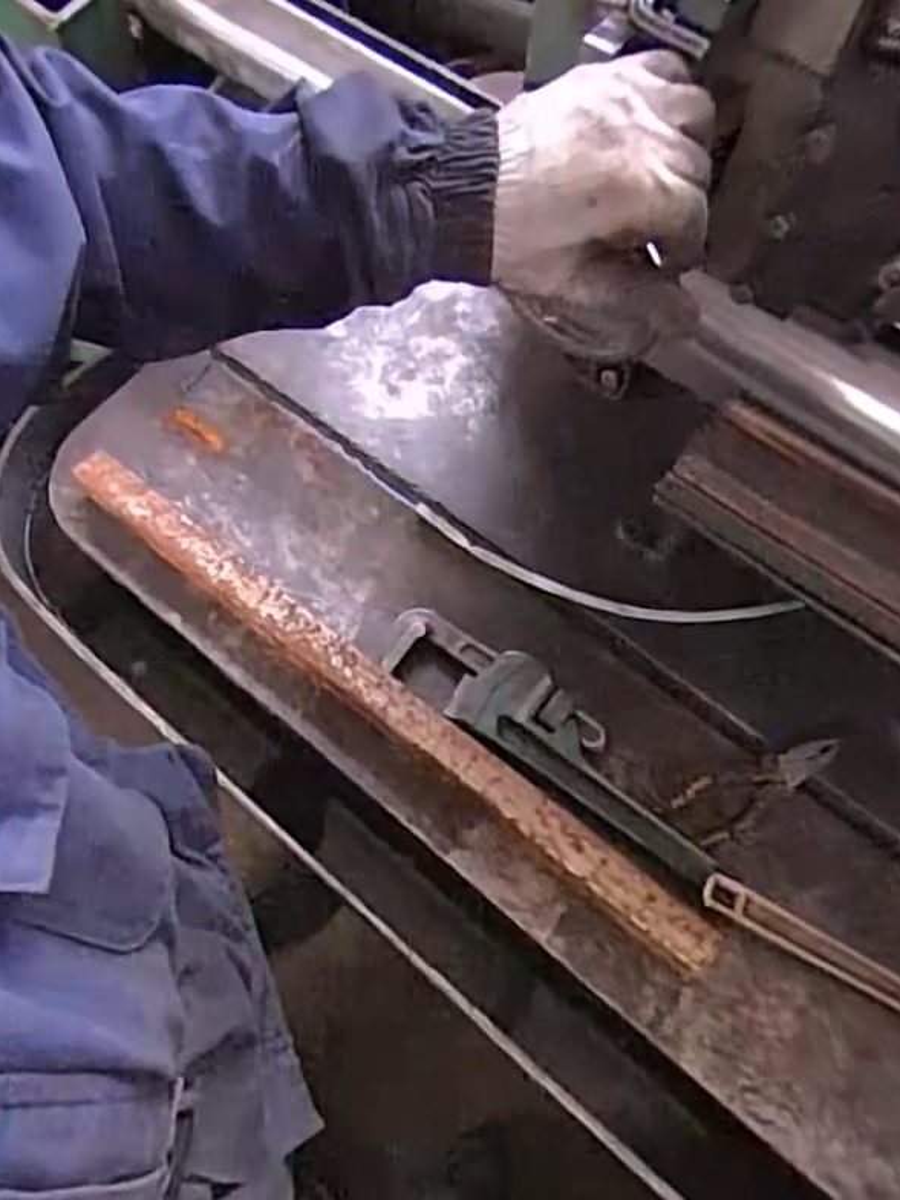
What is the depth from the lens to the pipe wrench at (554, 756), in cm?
88.6
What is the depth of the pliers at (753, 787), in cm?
87.7
